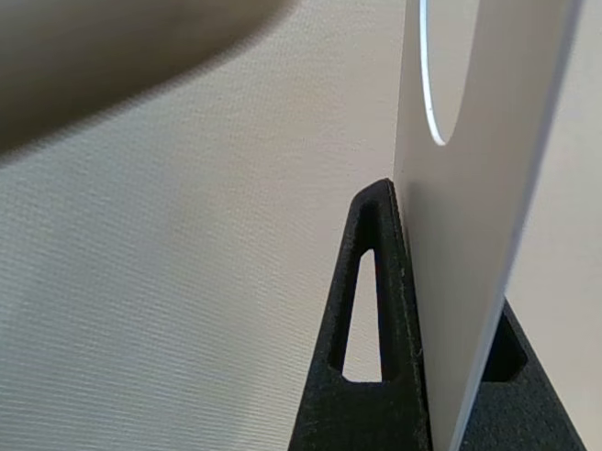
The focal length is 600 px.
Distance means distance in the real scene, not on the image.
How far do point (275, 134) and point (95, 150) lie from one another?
2.62 inches

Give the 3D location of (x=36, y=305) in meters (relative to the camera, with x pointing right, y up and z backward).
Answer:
(-0.079, -0.024, -0.186)

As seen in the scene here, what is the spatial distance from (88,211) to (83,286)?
25mm

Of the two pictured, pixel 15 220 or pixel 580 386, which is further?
pixel 580 386

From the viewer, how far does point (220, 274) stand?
22.6cm

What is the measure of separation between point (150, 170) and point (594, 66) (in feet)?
0.978

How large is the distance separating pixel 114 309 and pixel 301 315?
3.44 inches

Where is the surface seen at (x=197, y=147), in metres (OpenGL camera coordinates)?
(-0.034, 0.026, -0.203)

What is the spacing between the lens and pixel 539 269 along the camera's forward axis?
406 mm

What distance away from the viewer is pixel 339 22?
0.222 m

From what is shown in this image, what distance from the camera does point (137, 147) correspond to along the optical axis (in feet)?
0.619

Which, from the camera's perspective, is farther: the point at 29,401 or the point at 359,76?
the point at 359,76

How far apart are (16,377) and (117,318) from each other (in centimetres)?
3.4

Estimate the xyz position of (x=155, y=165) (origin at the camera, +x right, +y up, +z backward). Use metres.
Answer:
(-0.046, 0.019, -0.195)

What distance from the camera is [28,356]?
0.621 ft

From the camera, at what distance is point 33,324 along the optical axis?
187 millimetres

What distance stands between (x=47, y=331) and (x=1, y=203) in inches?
1.75

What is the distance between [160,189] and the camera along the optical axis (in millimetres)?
199

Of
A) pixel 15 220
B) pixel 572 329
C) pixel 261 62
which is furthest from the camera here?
pixel 572 329

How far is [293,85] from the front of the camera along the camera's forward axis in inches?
8.64

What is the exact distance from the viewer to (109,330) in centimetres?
20.4

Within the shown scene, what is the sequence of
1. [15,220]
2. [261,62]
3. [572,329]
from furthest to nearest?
[572,329] → [261,62] → [15,220]
